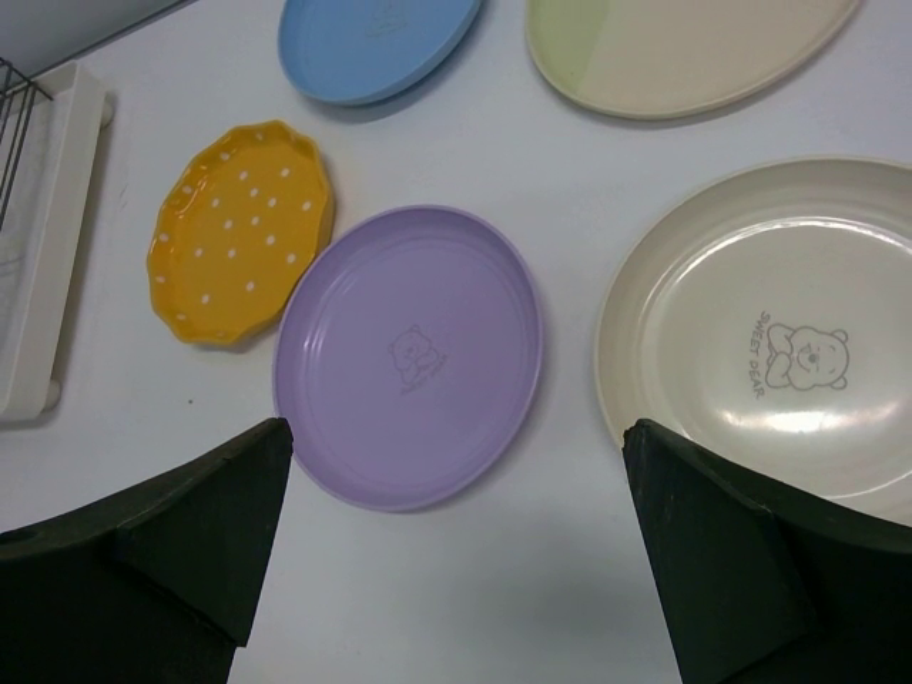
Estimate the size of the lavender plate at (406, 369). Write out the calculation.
Real size ~ 19.6 cm
Opposite edges: (408, 208), (408, 509)
Apparent size = 509 - 208 = 301 px
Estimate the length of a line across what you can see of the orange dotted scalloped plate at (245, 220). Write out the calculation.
Real size ~ 19.0 cm
Opposite edges: (172, 330), (304, 137)
Apparent size = sqrt((304 - 172)**2 + (330 - 137)**2) = 234 px
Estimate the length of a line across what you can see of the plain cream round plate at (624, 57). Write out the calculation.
Real size ~ 16.5 cm
Opposite edges: (533, 59), (807, 59)
Apparent size = 807 - 533 = 274 px
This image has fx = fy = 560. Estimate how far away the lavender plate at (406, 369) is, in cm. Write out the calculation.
Depth = focal length * real size / apparent size = 560 * 19.6 / 301 = 36.5 cm
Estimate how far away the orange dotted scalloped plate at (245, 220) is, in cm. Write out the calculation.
Depth = focal length * real size / apparent size = 560 * 19.0 / 234 = 45.5 cm
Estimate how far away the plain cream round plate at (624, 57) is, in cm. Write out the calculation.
Depth = focal length * real size / apparent size = 560 * 16.5 / 274 = 33.7 cm
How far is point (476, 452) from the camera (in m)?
0.336
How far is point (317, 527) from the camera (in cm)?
37.9
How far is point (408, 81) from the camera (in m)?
0.418
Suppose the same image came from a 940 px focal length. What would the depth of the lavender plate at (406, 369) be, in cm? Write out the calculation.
Depth = focal length * real size / apparent size = 940 * 19.6 / 301 = 61.2 cm
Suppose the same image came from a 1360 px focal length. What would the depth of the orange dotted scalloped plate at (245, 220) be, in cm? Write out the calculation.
Depth = focal length * real size / apparent size = 1360 * 19.0 / 234 = 110.4 cm
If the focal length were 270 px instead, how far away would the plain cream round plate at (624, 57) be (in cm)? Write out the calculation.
Depth = focal length * real size / apparent size = 270 * 16.5 / 274 = 16.3 cm
